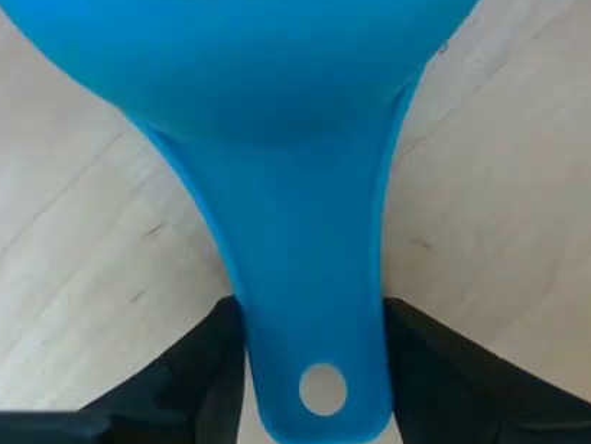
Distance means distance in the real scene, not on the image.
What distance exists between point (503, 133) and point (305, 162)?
4.8cm

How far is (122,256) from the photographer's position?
0.102 m

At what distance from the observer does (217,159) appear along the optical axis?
90mm

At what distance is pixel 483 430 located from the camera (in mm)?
64

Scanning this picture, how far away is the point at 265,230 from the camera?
0.308 feet

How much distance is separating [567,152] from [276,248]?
0.069m

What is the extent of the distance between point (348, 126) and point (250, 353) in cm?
5.2

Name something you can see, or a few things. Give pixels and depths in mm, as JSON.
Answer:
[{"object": "teal cup", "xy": [308, 317], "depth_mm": 98}]

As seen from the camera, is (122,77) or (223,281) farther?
(223,281)

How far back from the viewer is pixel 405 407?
90mm

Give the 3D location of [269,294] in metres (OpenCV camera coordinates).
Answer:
(-0.006, 0.015, 0.097)

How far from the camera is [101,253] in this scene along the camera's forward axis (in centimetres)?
10.2

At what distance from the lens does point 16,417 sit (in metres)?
0.034

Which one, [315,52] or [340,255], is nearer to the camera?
[315,52]

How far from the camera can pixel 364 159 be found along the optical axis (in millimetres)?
91

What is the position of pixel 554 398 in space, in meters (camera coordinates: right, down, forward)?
(0.034, 0.024, 0.064)

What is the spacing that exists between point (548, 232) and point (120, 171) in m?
0.097
